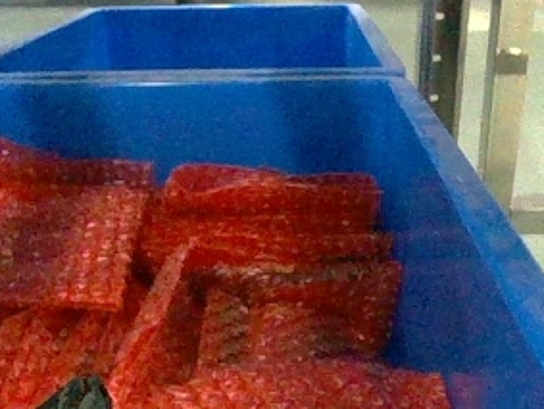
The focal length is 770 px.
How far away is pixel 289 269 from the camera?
17.95 inches

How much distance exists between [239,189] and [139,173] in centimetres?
9.4

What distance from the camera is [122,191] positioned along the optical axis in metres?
0.49

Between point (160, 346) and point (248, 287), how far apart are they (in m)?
0.10

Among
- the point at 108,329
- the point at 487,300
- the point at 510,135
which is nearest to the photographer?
the point at 487,300

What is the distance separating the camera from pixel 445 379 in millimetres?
296

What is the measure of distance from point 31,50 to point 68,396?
2.381ft

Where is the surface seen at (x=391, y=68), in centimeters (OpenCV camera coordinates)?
(9.3, -10.6, 59.8)

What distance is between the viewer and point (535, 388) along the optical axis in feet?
0.63

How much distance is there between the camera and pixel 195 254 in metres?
0.43

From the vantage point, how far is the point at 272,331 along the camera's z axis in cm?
40.9

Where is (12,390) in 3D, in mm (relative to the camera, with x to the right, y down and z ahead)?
(-110, 80, 338)

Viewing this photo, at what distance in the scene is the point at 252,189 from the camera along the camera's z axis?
1.536 feet

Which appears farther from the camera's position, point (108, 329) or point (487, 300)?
point (108, 329)

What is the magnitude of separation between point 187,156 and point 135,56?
49.0 centimetres

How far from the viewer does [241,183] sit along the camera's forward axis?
1.544 ft

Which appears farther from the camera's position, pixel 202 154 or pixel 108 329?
pixel 202 154

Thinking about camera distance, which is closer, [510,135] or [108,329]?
[108,329]

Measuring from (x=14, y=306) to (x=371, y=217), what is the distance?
21.3 centimetres

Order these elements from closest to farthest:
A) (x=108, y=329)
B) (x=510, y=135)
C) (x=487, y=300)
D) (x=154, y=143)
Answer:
1. (x=487, y=300)
2. (x=108, y=329)
3. (x=154, y=143)
4. (x=510, y=135)

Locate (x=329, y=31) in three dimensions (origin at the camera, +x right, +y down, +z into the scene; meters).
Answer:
(0.075, -0.222, 0.999)

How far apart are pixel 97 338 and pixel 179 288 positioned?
0.154 feet

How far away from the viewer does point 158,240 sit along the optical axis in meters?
0.46
